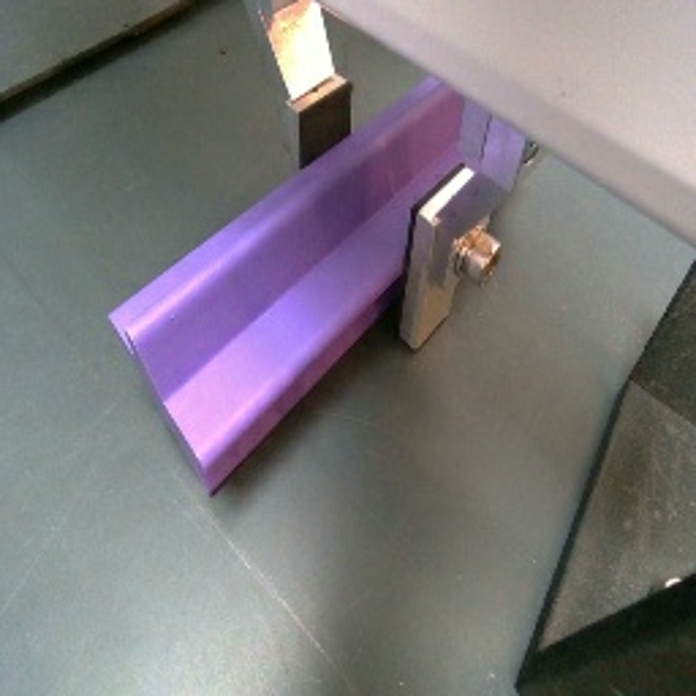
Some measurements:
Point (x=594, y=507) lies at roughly 11 cm from the camera.
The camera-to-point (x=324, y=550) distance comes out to 11 cm.
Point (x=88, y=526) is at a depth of 11 cm.
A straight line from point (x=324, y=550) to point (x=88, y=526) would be 6 cm long.
